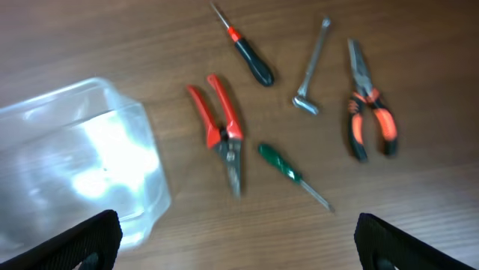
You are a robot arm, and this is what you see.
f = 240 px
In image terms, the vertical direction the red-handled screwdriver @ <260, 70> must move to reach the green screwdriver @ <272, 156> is down.
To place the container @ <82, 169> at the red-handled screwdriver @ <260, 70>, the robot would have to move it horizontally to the right in the image.
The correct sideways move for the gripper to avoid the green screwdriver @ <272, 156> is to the left.
